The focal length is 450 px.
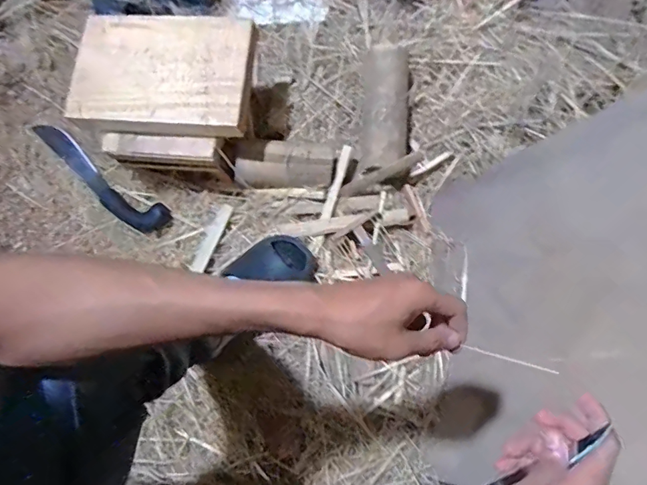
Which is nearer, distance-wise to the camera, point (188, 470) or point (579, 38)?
point (188, 470)

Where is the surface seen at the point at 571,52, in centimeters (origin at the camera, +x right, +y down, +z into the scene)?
(46.1, -35.4, 81.5)

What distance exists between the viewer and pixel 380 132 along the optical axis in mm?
794

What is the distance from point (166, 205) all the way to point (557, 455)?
2.374 ft

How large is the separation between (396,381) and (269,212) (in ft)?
1.21

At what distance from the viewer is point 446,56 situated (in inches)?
32.40

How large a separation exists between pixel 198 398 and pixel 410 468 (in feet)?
1.21

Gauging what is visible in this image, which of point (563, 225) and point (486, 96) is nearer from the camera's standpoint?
point (563, 225)

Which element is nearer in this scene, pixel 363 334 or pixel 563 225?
pixel 363 334

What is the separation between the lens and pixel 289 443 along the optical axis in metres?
0.74

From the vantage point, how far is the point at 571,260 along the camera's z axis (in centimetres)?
57.3

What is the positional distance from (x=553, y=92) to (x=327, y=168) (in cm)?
42.9

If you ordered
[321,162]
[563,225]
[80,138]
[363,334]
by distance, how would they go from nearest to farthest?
[363,334] → [563,225] → [321,162] → [80,138]

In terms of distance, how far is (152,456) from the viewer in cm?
73.9

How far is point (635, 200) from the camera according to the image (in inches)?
20.38

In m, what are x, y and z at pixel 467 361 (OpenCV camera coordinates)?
(0.217, 0.180, 0.667)

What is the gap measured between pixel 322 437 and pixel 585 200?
21.08 inches

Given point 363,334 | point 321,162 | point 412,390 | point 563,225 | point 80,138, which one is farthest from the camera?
point 80,138

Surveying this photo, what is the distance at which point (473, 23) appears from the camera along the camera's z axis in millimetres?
851

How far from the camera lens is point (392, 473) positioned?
0.72 metres

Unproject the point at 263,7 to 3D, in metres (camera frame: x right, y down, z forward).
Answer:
(-0.125, -0.494, 0.951)

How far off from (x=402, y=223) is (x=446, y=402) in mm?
312

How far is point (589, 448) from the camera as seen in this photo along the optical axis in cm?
29.6
